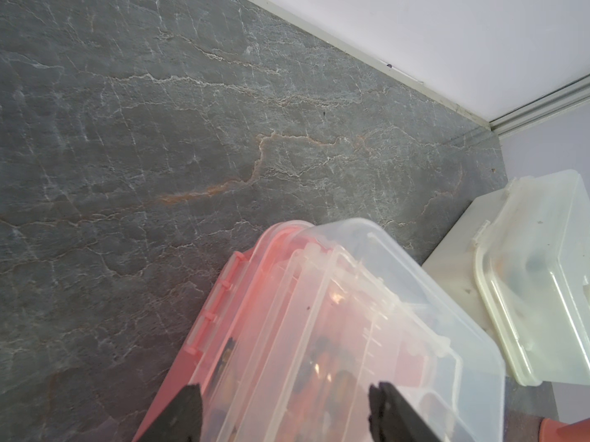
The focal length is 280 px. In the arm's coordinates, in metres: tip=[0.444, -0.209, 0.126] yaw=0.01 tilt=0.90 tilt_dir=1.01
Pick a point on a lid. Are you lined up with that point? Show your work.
Lid: pixel (541, 261)
Going straight down, the gripper lands at: (186, 361)
Error right in the picture: about 0.281 m
Error up in the picture: about 0.072 m
Picture right, in the arm's axes = (cos(yaw), sin(yaw)) = (cos(0.01), sin(0.01)) = (1.000, 0.010)
Picture up, in the arm's axes = (-sin(yaw), cos(yaw)) = (-0.010, 1.000)
Move = error right * picture right + error up * picture up = 0.281 * (1.000, 0.010) + 0.072 * (-0.010, 1.000) = (0.280, 0.075) m
Goal = tip + move = (0.444, -0.209) + (0.280, 0.075) = (0.724, -0.134) m
Length of the move = sqrt(0.280^2 + 0.075^2) = 0.290 m
Lined up (within 0.02 m)? 0.290 >= 0.02, so no
